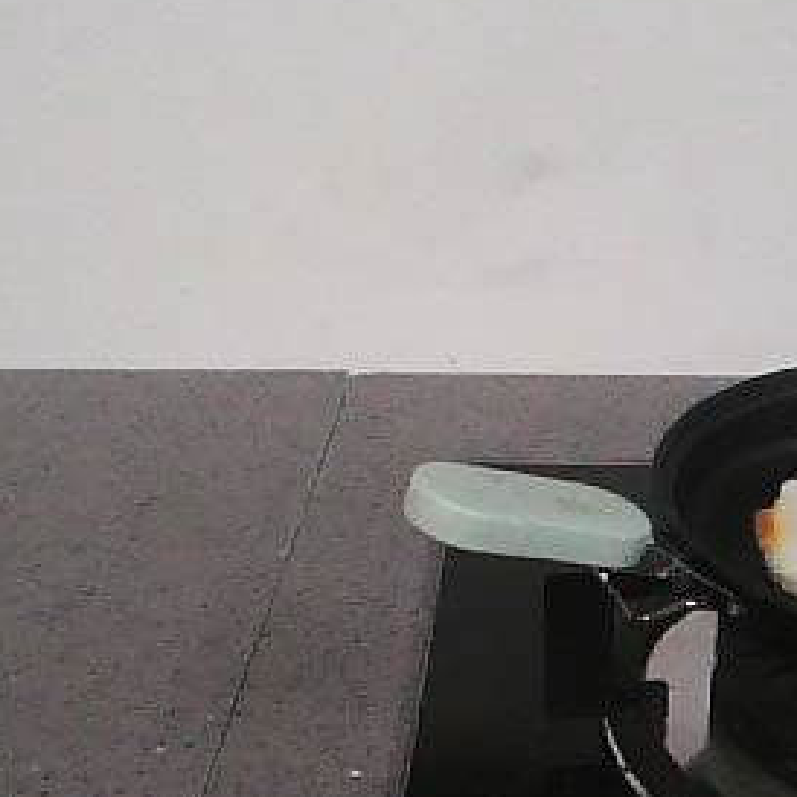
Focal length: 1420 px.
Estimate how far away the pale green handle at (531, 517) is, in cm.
36.2
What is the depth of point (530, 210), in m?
0.655
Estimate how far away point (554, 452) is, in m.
0.619
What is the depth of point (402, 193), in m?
0.654
